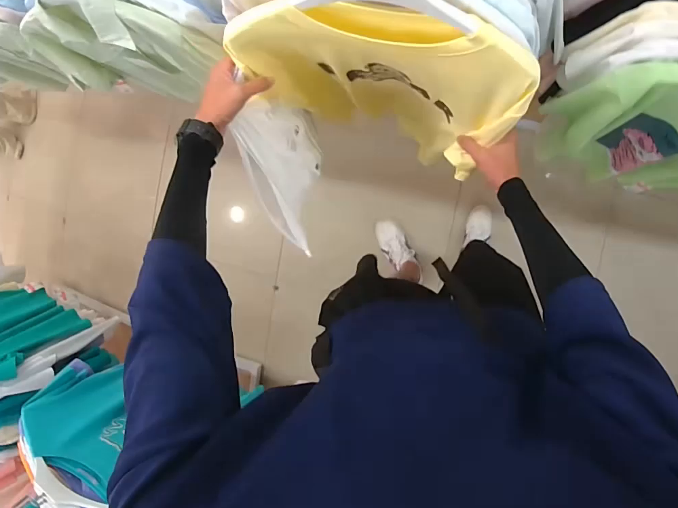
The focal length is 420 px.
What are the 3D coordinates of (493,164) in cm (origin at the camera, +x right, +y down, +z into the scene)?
(20.9, -12.1, 53.0)

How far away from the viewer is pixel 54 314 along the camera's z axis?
1123 mm

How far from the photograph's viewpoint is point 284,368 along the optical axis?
1640 millimetres

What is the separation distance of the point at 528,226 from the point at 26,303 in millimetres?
1451

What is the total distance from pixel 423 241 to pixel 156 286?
116.5cm

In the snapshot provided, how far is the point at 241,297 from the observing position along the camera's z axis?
5.454 ft

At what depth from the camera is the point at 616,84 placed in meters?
0.42

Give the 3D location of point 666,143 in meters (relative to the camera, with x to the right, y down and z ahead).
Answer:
(0.558, -0.177, 0.530)

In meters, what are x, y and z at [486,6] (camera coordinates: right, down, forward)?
(0.154, -0.263, 0.367)

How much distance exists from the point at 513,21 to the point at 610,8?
0.21 meters

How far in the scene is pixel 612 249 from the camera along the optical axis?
1327 mm

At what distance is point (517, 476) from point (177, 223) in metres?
0.42

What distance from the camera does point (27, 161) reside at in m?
1.90

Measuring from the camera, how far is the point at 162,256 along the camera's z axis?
0.43m

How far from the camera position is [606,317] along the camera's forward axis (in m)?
0.39

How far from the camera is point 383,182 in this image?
149.5cm
